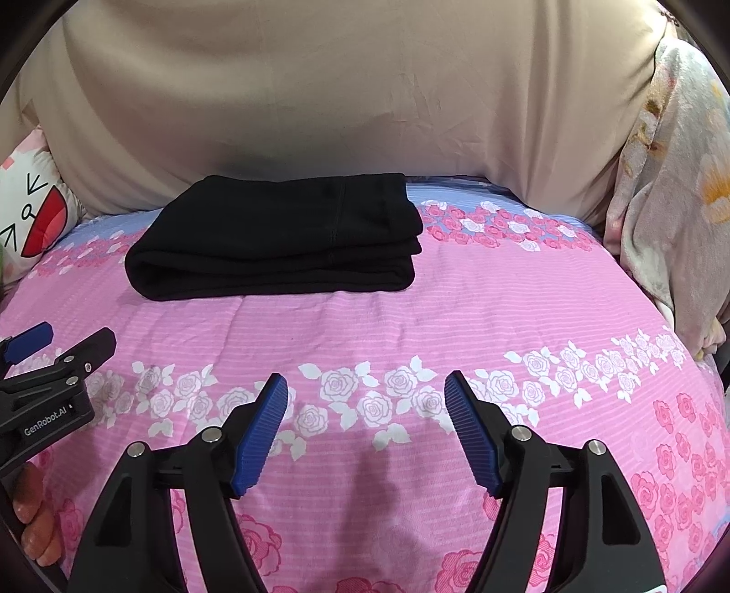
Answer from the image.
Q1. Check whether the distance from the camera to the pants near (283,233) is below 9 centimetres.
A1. no

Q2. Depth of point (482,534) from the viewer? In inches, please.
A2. 4.0 inches

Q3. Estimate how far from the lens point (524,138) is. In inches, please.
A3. 14.2 inches

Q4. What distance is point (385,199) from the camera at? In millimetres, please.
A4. 279 millimetres

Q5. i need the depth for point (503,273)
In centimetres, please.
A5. 28.7 centimetres

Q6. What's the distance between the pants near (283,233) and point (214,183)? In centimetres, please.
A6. 18.7 centimetres

